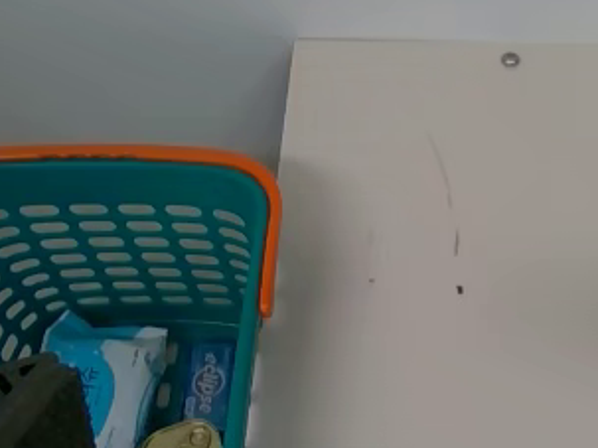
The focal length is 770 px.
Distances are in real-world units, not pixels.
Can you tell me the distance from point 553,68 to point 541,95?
3.0 centimetres

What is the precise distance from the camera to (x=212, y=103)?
702 millimetres

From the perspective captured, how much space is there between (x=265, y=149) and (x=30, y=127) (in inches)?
8.30

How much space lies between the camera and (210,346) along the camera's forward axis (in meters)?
0.630

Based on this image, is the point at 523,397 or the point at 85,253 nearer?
the point at 523,397

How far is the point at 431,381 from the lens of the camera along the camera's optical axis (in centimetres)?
46.0

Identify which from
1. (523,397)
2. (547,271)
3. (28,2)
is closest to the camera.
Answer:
(523,397)

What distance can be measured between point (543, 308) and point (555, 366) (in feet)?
0.132

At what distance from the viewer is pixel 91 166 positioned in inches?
21.16

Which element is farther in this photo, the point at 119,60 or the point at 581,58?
the point at 119,60

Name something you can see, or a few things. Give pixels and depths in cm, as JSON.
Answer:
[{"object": "teal basket", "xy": [233, 441], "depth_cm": 40.1}]

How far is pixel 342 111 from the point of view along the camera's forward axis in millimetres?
588

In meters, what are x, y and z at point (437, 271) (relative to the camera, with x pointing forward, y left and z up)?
(0.502, -0.091, -0.031)

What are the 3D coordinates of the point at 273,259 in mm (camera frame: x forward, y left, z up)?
(451, 14, -21)

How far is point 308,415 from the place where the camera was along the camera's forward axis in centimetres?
46.0

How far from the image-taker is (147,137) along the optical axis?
74.6cm

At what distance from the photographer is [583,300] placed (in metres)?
0.475

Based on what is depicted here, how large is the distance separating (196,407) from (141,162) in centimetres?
19.2
